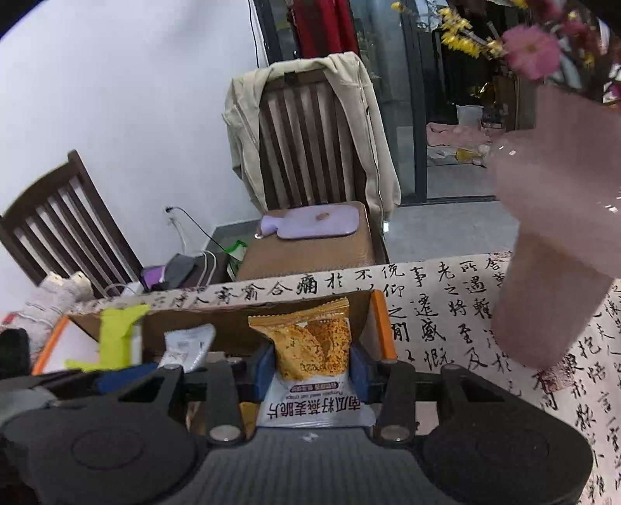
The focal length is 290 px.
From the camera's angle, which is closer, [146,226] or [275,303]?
[275,303]

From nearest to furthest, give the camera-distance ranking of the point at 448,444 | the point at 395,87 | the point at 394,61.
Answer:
the point at 448,444 → the point at 394,61 → the point at 395,87

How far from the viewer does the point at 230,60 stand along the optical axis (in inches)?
42.31

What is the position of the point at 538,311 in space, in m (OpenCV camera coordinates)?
(0.159, 0.022, 0.156)

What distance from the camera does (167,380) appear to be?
76 mm

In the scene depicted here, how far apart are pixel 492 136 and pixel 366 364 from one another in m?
3.285

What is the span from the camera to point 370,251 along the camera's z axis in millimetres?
743

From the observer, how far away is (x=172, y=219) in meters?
1.288

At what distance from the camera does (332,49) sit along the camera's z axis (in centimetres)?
72.2

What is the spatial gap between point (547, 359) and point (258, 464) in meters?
0.233

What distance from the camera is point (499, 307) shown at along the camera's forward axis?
0.205 metres

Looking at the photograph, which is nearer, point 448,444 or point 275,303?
point 448,444

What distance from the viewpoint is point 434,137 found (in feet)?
7.790

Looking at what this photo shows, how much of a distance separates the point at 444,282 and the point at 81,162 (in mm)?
1063

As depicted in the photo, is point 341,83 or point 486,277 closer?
point 486,277

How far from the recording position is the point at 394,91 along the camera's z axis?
1.403 metres

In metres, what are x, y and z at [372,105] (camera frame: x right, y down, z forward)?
(0.190, -0.543, 0.770)

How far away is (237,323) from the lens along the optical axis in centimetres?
20.8

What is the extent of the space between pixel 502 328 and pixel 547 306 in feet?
0.173

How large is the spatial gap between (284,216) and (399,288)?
2.322 ft

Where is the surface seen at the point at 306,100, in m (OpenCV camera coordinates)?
(-0.018, -0.577, 0.803)

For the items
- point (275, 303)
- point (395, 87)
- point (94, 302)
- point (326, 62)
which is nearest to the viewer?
point (275, 303)

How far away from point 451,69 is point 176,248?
3124mm
